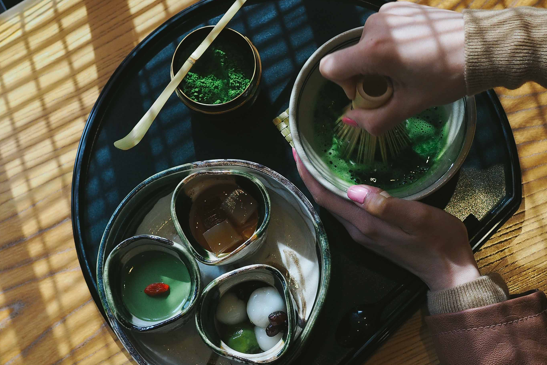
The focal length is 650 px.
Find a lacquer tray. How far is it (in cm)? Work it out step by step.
Position in the image: (259, 141)
Endpoints: (134, 49), (417, 299)
Apparent size = sqrt((417 - 134)^2 + (299 - 49)^2) = 378 px
Actual size ≈ 28.3 cm
Distance = focal length * actual size / apparent size = 650 * 28.3 / 378 = 48.7 cm
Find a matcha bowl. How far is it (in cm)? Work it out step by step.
Position in the image: (402, 173)
Endpoints: (288, 107), (461, 162)
Apparent size = sqrt((461 - 288)^2 + (162 - 107)^2) = 182 px
Actual size ≈ 12.6 cm
Distance = focal length * actual size / apparent size = 650 * 12.6 / 182 = 45.0 cm
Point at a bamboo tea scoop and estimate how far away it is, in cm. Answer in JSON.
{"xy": [193, 58], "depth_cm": 45.9}
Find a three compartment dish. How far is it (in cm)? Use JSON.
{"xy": [217, 274], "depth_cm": 45.8}
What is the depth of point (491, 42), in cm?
40.8
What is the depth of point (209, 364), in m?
0.450
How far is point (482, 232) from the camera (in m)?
0.473
